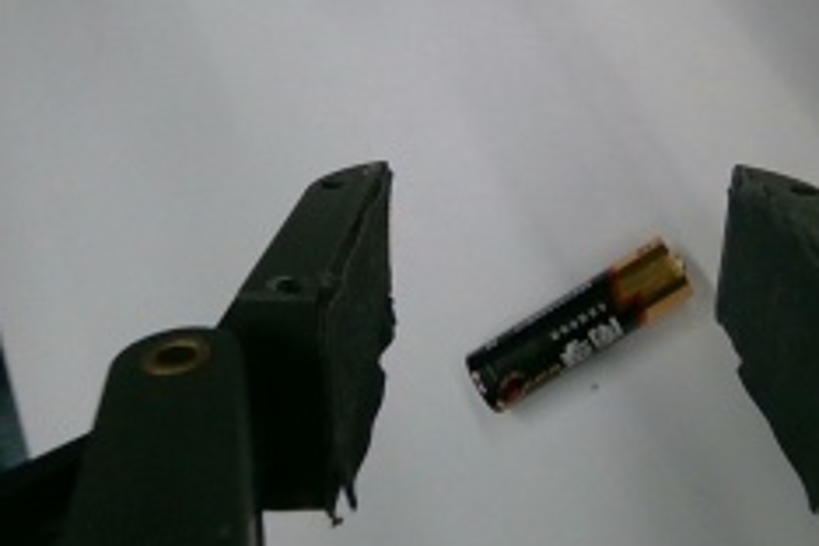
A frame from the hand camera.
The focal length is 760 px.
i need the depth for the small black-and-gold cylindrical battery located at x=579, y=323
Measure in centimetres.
15.2 cm.
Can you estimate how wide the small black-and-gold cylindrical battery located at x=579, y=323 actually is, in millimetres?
12 mm.
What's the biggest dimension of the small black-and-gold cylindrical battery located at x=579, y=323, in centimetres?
4.8 cm.
